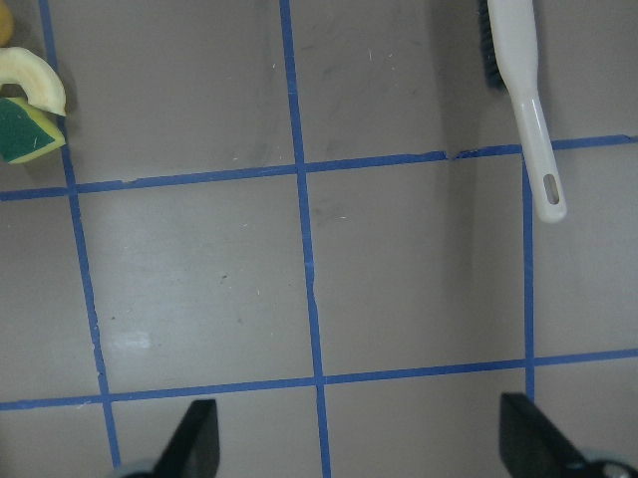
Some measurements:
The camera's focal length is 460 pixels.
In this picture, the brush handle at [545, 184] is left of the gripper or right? right
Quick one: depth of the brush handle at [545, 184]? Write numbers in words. four hundred thirteen millimetres
